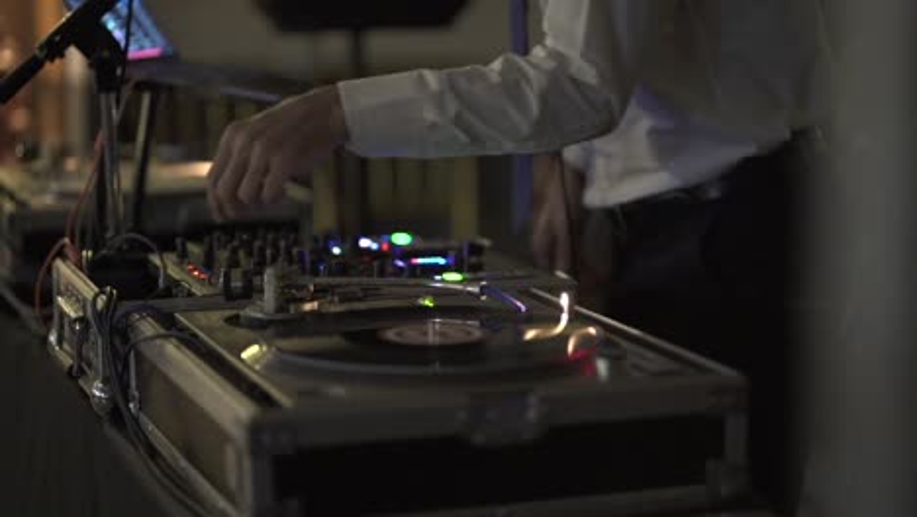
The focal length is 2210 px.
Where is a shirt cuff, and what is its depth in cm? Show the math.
Location: (385, 114)
Edge pixels: (361, 79), (412, 155)
Size in pixels = sqrt((412 - 361)^2 + (155 - 79)^2) = 92 px
Actual size: about 9.7 cm
Depth = focal length * actual size / size in pixels = 2210 * 9.7 / 92 = 233.0 cm
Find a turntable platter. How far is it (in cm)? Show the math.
Location: (430, 345)
Edge pixels: (261, 345), (606, 341)
Size in pixels = sqrt((606 - 261)^2 + (345 - 341)^2) = 345 px
Actual size: about 31.8 cm
Depth = focal length * actual size / size in pixels = 2210 * 31.8 / 345 = 203.7 cm
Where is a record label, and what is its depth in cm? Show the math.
Location: (434, 333)
Edge pixels: (379, 335), (486, 333)
Size in pixels = sqrt((486 - 379)^2 + (335 - 333)^2) = 107 px
Actual size: about 10.2 cm
Depth = focal length * actual size / size in pixels = 2210 * 10.2 / 107 = 210.7 cm
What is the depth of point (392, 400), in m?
1.922
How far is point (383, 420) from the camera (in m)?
1.908
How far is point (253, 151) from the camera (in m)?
2.305
